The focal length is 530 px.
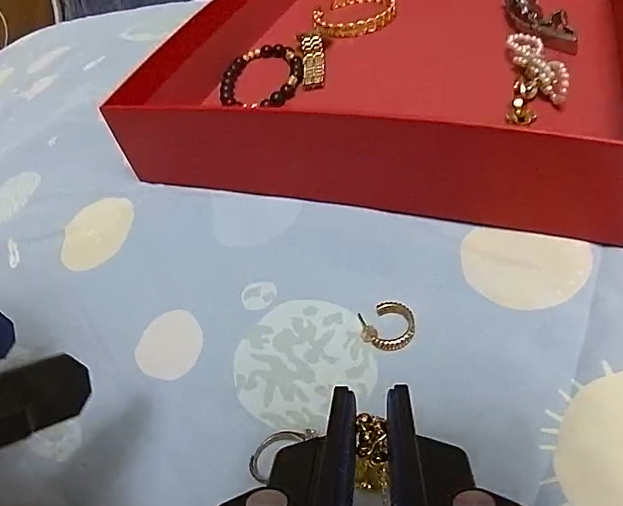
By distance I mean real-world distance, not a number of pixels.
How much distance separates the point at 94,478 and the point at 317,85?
0.23m

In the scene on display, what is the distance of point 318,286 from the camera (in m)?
0.20

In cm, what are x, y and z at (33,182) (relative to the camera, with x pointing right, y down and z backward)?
(-18.0, -4.5, -30.4)

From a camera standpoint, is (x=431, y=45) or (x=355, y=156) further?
(x=431, y=45)

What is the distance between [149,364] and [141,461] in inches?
1.55

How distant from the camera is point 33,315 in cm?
22.9

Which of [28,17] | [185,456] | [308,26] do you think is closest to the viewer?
[185,456]

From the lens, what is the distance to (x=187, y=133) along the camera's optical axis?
22.4 cm

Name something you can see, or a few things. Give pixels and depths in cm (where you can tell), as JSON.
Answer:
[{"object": "gold bangle", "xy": [357, 14]}, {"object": "dark bead bracelet", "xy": [261, 78]}, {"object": "gold hoop earring", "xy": [391, 327]}, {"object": "red box", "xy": [387, 176], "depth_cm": 19.9}]

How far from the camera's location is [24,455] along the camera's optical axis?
180 mm

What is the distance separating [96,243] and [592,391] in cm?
22.8

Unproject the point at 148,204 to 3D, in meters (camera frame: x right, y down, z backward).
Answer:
(-0.083, -0.024, -0.256)

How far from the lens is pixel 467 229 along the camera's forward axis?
200 mm

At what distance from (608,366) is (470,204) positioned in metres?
0.08

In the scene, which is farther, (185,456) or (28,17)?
(28,17)

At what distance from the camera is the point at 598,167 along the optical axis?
0.15 m

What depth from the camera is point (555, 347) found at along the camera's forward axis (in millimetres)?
161

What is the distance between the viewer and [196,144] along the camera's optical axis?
0.23 metres
